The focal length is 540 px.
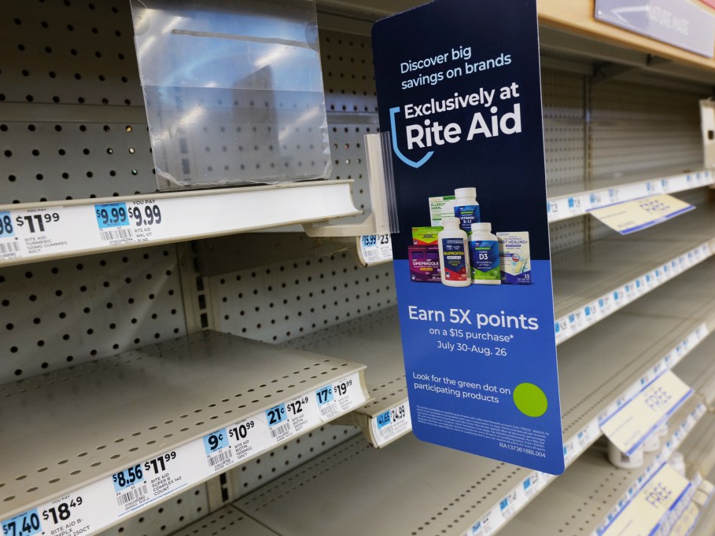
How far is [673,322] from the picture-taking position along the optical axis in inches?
87.5

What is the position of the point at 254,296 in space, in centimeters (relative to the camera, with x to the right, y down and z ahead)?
(-25, 7, 130)

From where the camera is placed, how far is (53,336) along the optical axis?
1.01 m

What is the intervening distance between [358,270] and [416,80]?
88 centimetres

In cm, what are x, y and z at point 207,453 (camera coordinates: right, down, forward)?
(-20, 25, 73)

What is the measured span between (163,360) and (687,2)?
1673 mm

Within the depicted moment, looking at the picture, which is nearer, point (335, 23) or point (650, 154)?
point (335, 23)

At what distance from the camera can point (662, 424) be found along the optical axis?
1823 mm

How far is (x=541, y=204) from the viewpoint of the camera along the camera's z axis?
0.63m

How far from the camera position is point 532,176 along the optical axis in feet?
2.05

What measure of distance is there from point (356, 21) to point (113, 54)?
0.61 m

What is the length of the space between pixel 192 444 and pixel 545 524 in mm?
1214

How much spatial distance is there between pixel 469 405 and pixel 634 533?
128cm

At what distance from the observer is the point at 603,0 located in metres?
1.13

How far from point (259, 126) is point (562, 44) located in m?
1.10

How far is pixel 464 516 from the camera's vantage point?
46.1 inches

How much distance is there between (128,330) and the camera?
1.11 m

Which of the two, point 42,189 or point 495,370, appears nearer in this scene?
point 495,370

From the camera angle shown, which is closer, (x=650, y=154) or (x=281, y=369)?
(x=281, y=369)

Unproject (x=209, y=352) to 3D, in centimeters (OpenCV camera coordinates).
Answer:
(-29, 17, 107)

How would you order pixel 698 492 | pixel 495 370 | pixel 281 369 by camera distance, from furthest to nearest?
1. pixel 698 492
2. pixel 281 369
3. pixel 495 370

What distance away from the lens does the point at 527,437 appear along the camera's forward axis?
2.35 ft

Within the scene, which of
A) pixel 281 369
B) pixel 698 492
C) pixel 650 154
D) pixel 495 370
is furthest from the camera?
pixel 650 154
